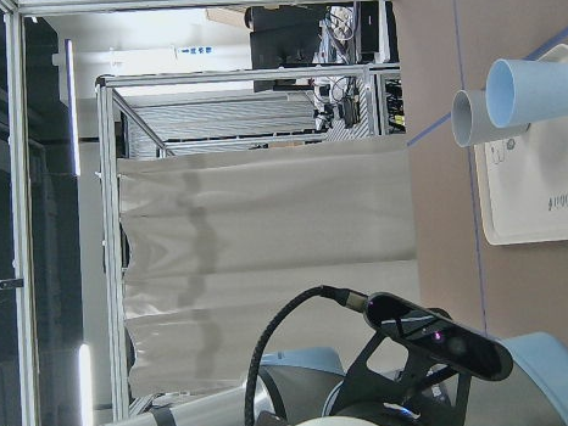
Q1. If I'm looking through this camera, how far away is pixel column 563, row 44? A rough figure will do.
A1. roughly 62cm

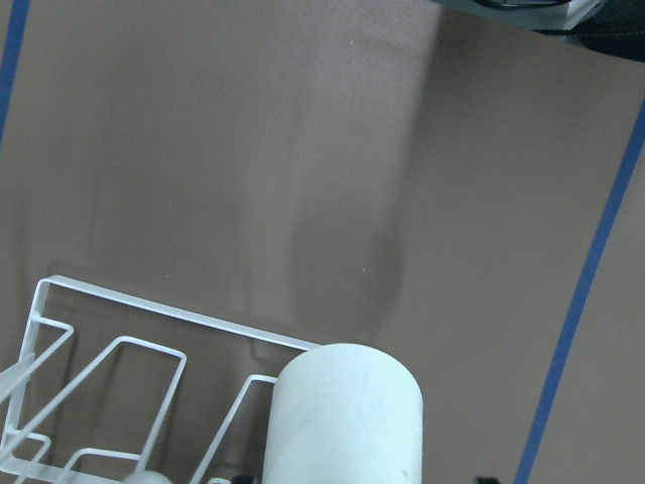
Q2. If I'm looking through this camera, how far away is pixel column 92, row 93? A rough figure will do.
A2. roughly 29cm

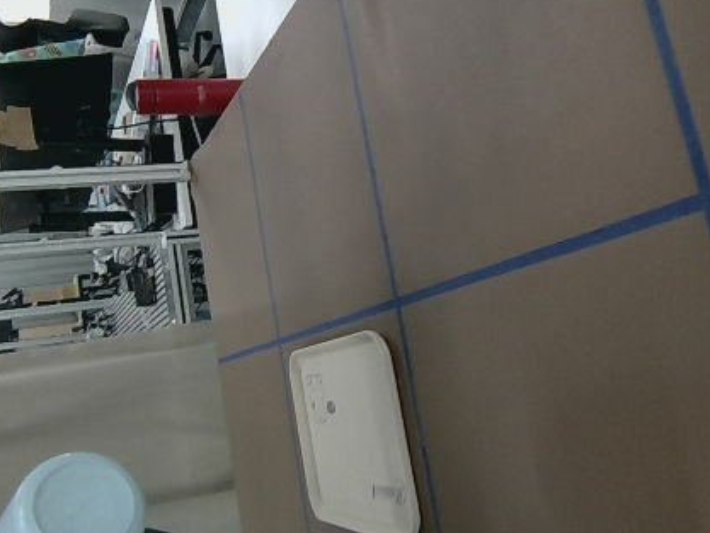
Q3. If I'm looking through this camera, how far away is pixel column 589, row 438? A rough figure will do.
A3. roughly 56cm

